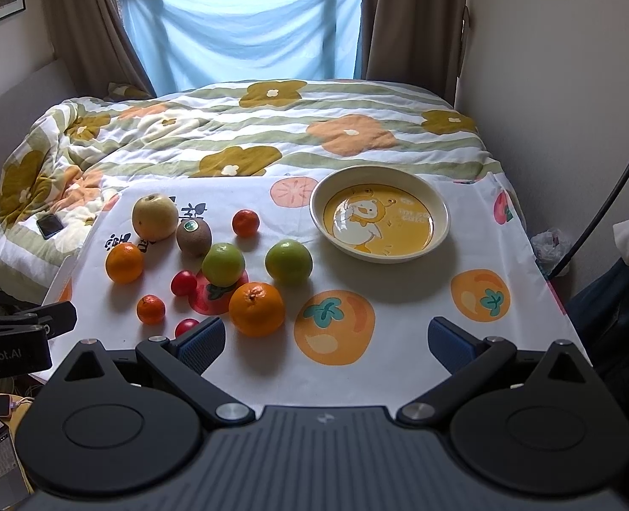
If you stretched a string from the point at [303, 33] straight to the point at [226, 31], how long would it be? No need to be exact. ~412 millimetres
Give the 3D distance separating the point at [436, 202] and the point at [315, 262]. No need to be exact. ~206 millimetres
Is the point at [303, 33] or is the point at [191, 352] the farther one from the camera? The point at [303, 33]
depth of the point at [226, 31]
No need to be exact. ~1323 millimetres
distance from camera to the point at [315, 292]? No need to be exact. ~382 millimetres
